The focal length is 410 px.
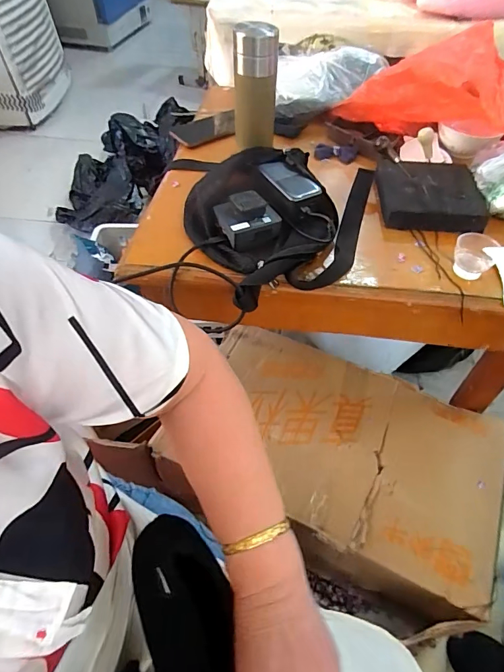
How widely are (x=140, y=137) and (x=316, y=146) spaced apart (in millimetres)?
1160

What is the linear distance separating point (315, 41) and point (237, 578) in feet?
3.068

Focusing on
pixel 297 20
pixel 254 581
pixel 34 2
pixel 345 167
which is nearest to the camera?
pixel 254 581

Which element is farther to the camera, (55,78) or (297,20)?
(55,78)

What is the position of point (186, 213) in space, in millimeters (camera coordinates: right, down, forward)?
(-96, -182, 601)

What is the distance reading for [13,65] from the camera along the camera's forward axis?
1692 mm

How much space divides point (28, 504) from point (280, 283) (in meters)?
0.377

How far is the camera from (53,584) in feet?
0.804

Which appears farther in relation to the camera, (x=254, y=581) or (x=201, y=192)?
(x=201, y=192)

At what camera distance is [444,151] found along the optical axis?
0.717 m

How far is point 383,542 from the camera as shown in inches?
24.06

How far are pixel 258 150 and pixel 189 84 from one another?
6.513ft

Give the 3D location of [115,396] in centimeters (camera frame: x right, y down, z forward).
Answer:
(-9.1, 4.0, 28.1)

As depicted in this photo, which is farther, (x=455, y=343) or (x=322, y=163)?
(x=322, y=163)

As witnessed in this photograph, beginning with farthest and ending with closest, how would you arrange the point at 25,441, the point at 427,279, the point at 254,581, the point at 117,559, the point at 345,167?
the point at 345,167, the point at 427,279, the point at 117,559, the point at 254,581, the point at 25,441

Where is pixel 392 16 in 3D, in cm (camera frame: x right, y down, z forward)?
(28.7, -65.2, 78.4)

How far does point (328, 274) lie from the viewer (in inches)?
20.38

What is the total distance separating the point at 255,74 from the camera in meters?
0.604

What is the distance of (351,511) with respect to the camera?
2.087 feet

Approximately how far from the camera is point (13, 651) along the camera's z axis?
226mm

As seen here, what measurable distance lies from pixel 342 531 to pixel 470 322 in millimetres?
364

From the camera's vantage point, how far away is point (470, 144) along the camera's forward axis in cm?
68.1

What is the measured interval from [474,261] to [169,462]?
562 mm
